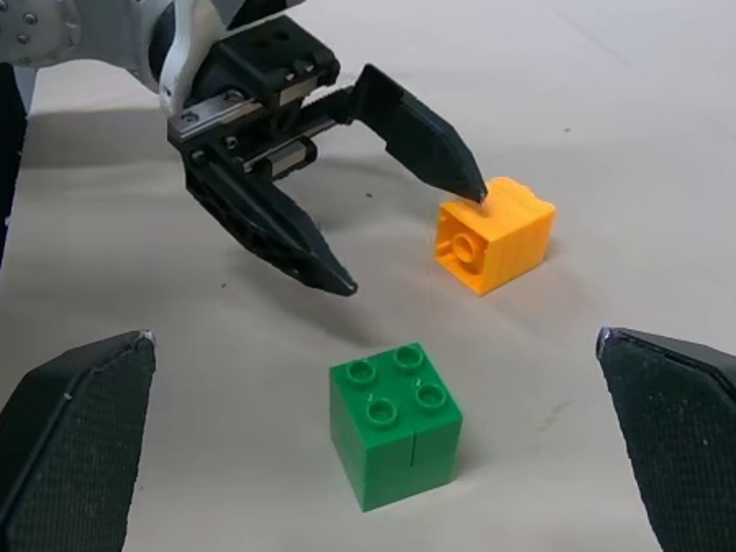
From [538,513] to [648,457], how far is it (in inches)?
5.18

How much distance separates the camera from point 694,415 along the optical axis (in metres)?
0.08

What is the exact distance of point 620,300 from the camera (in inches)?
11.28

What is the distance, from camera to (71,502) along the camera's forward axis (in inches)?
2.64

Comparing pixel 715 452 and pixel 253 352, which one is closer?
pixel 715 452

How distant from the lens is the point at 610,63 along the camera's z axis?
44.7cm

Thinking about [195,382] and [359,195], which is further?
[359,195]

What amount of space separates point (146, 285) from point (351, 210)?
0.10 m

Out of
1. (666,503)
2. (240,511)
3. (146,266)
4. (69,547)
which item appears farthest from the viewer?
(146,266)

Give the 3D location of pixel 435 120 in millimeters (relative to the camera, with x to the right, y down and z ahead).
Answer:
(27, -64, 272)

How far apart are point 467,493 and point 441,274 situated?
0.10m

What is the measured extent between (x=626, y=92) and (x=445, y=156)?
206 millimetres

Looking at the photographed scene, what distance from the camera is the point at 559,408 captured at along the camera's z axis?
24.3 cm

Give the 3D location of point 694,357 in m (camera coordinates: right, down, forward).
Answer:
(0.040, 0.010, 0.084)

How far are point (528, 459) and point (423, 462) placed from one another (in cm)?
4.6

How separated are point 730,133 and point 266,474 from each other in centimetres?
33.2

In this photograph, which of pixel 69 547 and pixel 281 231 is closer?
pixel 69 547

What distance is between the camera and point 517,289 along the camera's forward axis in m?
0.29

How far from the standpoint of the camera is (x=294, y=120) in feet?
0.88

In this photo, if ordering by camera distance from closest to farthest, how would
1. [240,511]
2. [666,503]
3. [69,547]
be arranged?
[69,547] < [666,503] < [240,511]

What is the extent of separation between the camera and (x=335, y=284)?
0.23 m

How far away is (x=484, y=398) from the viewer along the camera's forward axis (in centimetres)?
24.4

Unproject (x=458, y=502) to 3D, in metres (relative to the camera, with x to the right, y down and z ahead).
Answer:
(0.029, 0.074, 0.215)
